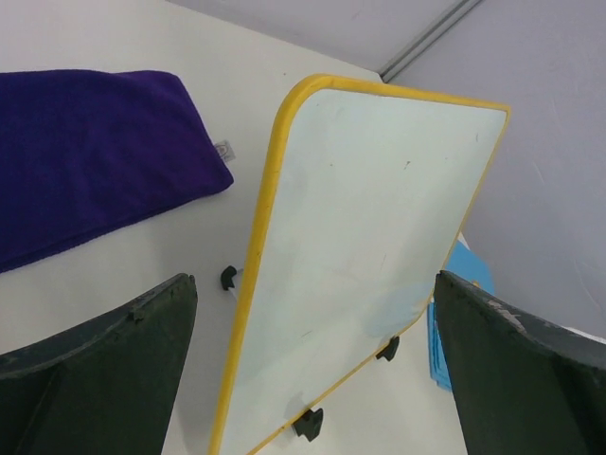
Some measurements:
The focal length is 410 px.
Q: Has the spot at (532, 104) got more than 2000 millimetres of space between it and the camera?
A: No
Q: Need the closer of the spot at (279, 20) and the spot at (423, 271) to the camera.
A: The spot at (423, 271)
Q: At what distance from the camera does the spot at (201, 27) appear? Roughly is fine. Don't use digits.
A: Five hundred sixty-four millimetres
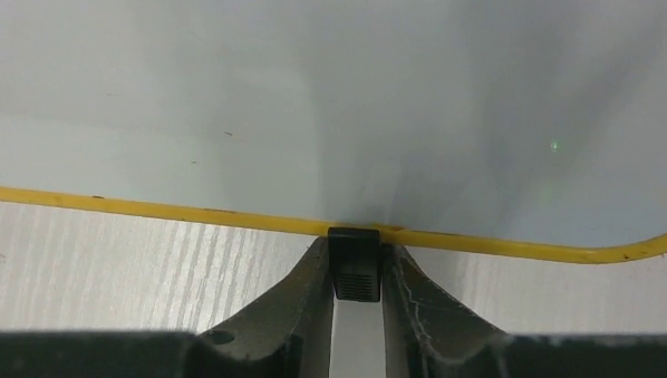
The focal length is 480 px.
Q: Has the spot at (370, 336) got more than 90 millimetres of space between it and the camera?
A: Yes
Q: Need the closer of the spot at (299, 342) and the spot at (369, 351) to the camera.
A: The spot at (299, 342)
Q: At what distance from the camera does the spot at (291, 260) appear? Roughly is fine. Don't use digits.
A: One hundred fifty-nine millimetres
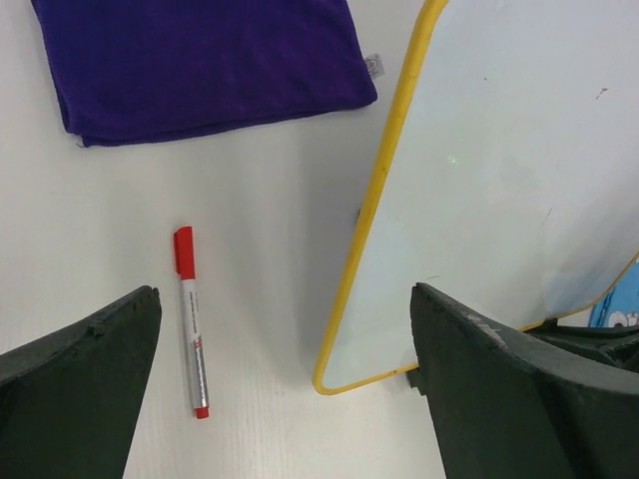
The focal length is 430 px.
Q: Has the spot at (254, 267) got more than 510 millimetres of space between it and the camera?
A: No
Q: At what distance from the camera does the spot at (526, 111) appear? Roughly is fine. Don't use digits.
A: Two hundred twenty-nine millimetres
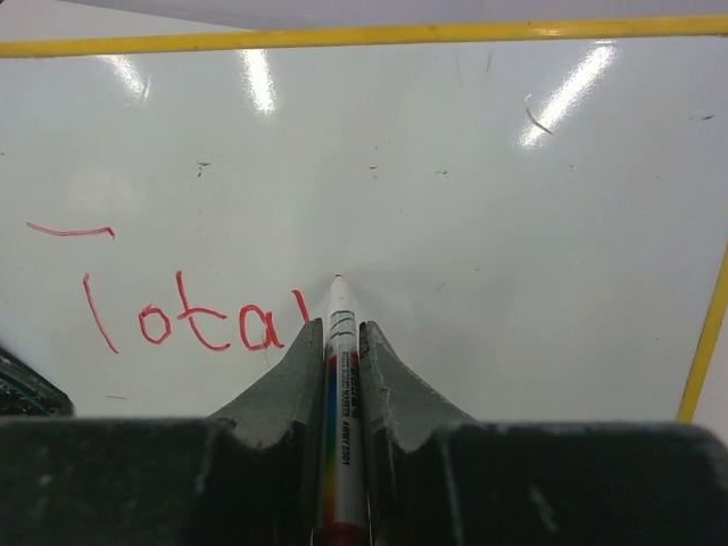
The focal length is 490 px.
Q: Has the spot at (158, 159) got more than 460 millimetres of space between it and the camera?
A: No
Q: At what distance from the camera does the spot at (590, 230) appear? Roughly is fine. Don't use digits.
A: Two hundred five millimetres
